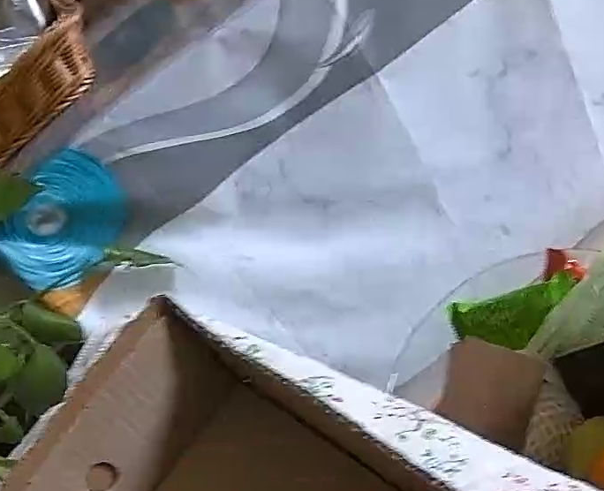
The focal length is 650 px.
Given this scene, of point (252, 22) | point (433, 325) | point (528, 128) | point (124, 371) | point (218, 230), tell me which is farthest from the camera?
point (433, 325)

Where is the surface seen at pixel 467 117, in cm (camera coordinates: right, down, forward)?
(14.2, -11.5, 55.2)

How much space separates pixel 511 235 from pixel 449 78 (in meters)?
0.19

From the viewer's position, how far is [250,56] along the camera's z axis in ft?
1.50

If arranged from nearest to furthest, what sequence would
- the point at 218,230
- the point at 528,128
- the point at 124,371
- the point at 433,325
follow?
the point at 124,371 < the point at 218,230 < the point at 528,128 < the point at 433,325

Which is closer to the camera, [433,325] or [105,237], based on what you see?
[105,237]

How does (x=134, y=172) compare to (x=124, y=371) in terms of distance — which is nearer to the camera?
(x=124, y=371)

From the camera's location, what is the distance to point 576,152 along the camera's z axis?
614mm

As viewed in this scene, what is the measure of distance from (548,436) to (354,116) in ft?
0.93

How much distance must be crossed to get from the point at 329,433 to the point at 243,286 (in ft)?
0.86

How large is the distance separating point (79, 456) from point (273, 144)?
274 millimetres

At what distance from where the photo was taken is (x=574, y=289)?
0.48 metres

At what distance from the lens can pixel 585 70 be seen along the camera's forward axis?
1.870ft

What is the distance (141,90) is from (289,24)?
0.11 meters

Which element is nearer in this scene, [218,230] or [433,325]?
[218,230]

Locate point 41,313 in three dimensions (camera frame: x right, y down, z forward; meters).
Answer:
(-0.188, 0.044, 0.449)

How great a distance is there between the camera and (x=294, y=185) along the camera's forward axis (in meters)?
0.52

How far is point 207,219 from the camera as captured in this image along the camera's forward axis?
0.51 meters

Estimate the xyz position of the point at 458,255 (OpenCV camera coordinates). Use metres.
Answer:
(0.150, 0.006, 0.622)

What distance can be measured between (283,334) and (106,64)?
11.02 inches

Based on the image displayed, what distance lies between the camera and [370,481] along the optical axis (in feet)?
0.95

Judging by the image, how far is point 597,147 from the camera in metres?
0.62

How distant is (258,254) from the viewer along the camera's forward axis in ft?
1.76
